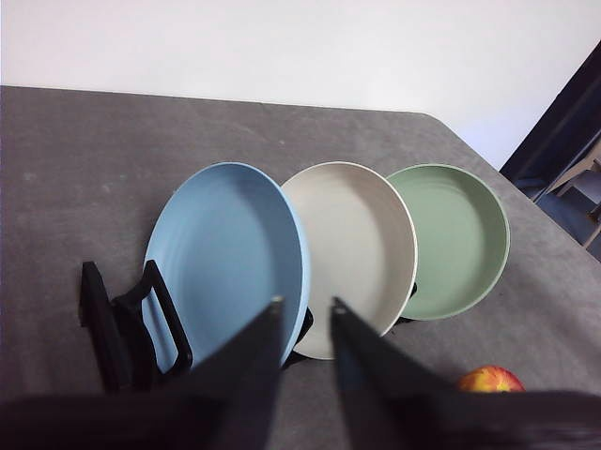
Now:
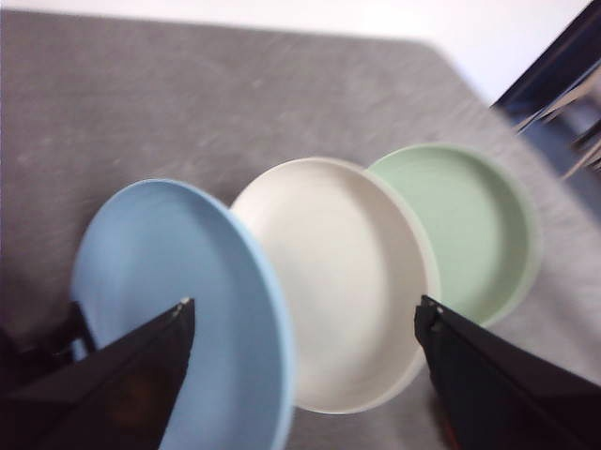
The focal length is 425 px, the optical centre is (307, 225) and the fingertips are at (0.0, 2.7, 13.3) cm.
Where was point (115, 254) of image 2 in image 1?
[181, 232]
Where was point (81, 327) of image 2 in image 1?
[155, 278]
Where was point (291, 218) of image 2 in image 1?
[312, 216]
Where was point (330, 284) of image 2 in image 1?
[340, 265]
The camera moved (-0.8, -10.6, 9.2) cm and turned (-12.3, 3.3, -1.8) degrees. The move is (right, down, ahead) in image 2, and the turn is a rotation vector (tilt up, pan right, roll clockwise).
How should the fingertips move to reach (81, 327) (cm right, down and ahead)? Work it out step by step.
In image 1: (155, 278)
Lens distortion: small
With the camera's turn undone = (155, 278) rotated by (12.3, -3.3, 1.8) degrees = (127, 181)
Shift in y = 181 − 327 = -146 px
Pixels from centre = 181 − 225 = -44 px
Depth = (focal length × move down − pixels from centre × move ahead) / shift = (425 × (-10.6) − (-44) × 9.2) / (-146) = (-4505 − (-404.8)) / (-146) = -4100.2 / (-146) = 28.1 cm
Right of the camera = (x − centre x) × depth / focal length = (81 − 307) × 28.1 / 425 = -14.9 cm
Down from the camera = (y − centre y) × depth / focal length = (327 − 225) × 28.1 / 425 = 6.7 cm
From the fingertips = (right, down, depth) − fingertips = (-14.9, 6.7, 28.1) − (0.0, 2.7, 13.3) = (-14.9, 4.0, 14.8) cm
Between the fingers? no
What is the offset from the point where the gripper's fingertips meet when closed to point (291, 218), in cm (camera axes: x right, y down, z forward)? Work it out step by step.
In image 1: (312, 216)
Lens distortion: small
With the camera's turn undone = (312, 216) rotated by (12.3, -3.3, 1.8) degrees = (289, 123)
Shift in y = 123 − 218 = -95 px
Pixels from centre = 123 − 225 = -102 px
Depth = (focal length × move down − pixels from centre × move ahead) / shift = (425 × (-10.6) − (-102) × 9.2) / (-95) = (-4505 − (-938.4)) / (-95) = -3566.6 / (-95) = 37.5 cm
Right of the camera = (x − centre x) × depth / focal length = (291 − 307) × 37.5 / 425 = -1.4 cm
Down from the camera = (y − centre y) × depth / focal length = (218 − 225) × 37.5 / 425 = -0.6 cm
From the fingertips = (right, down, depth) − fingertips = (-1.4, -0.6, 37.5) − (0.0, 2.7, 13.3) = (-1.4, -3.3, 24.2) cm
Between the fingers? no
